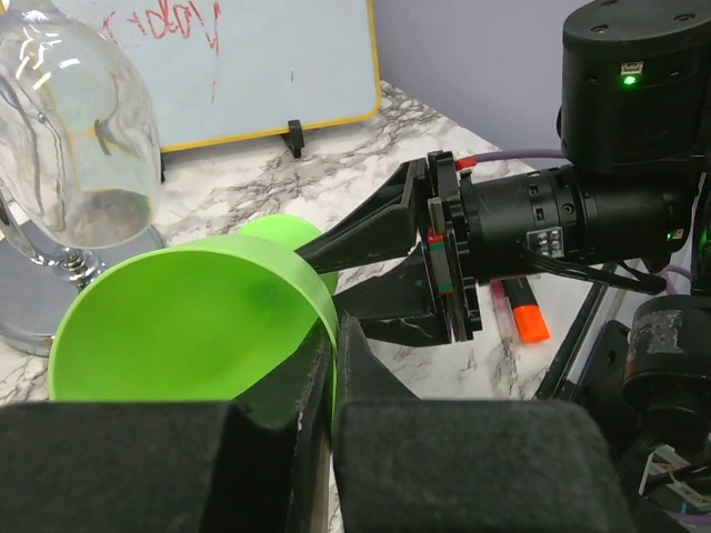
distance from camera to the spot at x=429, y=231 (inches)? ~8.4 in
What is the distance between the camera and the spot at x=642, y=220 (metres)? ~0.208 m
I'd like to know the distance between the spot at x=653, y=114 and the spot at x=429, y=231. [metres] ~0.103 m
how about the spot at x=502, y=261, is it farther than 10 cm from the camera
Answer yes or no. yes
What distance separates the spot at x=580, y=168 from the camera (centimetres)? ~20.6 cm
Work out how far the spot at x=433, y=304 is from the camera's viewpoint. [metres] ~0.220 m
